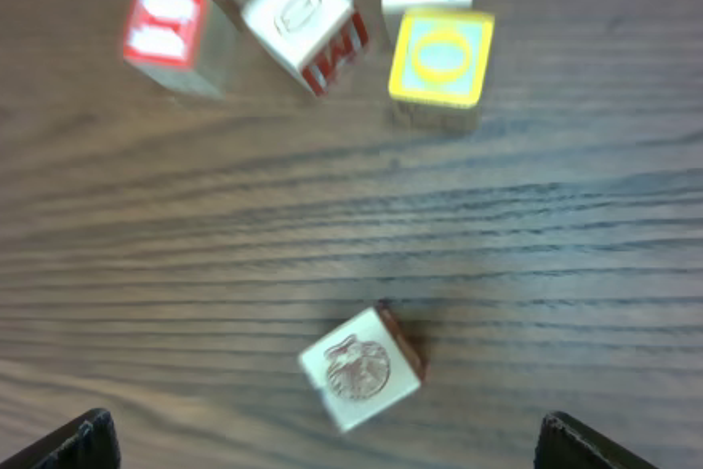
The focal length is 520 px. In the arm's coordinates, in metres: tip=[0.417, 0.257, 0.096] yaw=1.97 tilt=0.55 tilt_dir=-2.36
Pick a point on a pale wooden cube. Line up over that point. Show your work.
Pale wooden cube: at (362, 365)
Where the gripper would land: (374, 376)
Gap right in the picture ~ -0.004 m
Gap up in the picture ~ 0.003 m
Picture right, in the arm's axes = (cos(yaw), sin(yaw)) = (cos(1.97), sin(1.97)) = (-0.389, 0.921)
Picture up, in the arm's axes = (-sin(yaw), cos(yaw)) = (-0.921, -0.389)
Move = gap right * picture right + gap up * picture up = -0.004 * (-0.389, 0.921) + 0.003 * (-0.921, -0.389) = (-0.001, -0.005) m
Goal = tip + move = (0.417, 0.257) + (-0.001, -0.005) = (0.416, 0.252) m
Distance to move = sqrt((-0.001)**2 + (-0.005)**2) = 0.005 m
Lined up already (within 0.02 m)? 0.005 < 0.02, so yes
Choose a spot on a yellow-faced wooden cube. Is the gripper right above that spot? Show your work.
Yellow-faced wooden cube: at (444, 44)
Where the gripper would land: (374, 376)
Gap right in the picture ~ 0.023 m
Gap up in the picture ~ 0.106 m
Picture right, in the arm's axes = (cos(yaw), sin(yaw)) = (cos(1.97), sin(1.97)) = (-0.389, 0.921)
Picture up, in the arm's axes = (-sin(yaw), cos(yaw)) = (-0.921, -0.389)
Move = gap right * picture right + gap up * picture up = 0.023 * (-0.389, 0.921) + 0.106 * (-0.921, -0.389) = (-0.107, -0.020) m
Goal = tip + move = (0.417, 0.257) + (-0.107, -0.020) = (0.310, 0.237) m
Distance to move = sqrt((-0.107)**2 + (-0.020)**2) = 0.109 m
Lined up (within 0.02 m)? 0.109 >= 0.02, so no
